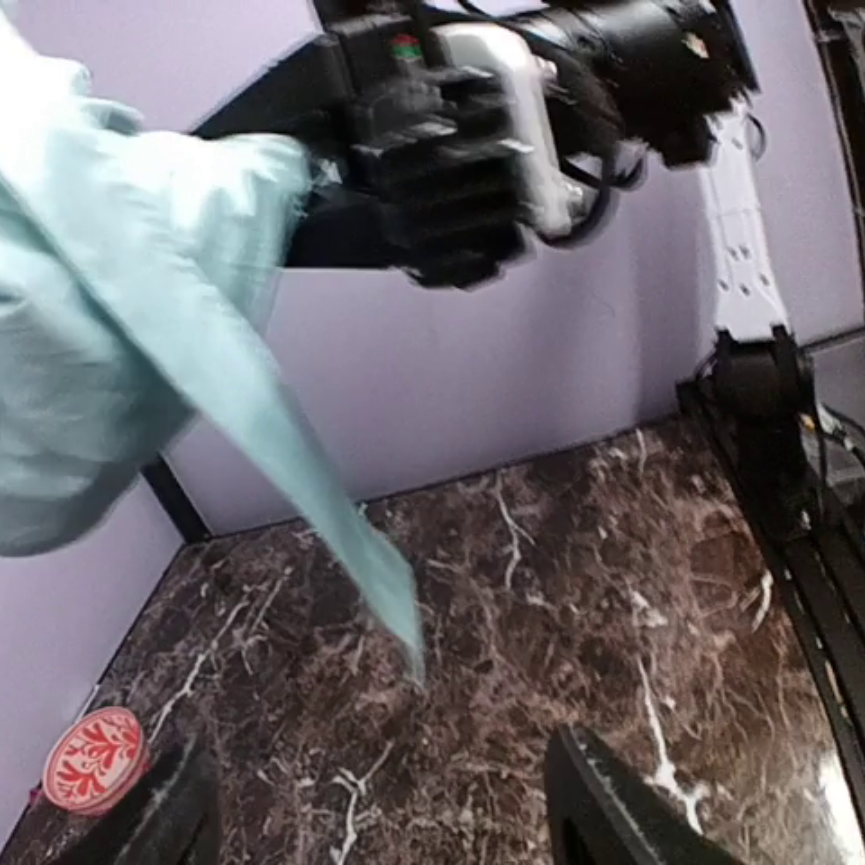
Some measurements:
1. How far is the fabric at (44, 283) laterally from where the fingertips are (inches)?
left 1.8 inches
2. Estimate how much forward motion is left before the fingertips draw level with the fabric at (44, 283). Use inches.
around 0.4 inches
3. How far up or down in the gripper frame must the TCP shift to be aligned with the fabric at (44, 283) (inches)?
up 3.0 inches
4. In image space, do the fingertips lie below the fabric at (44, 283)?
yes
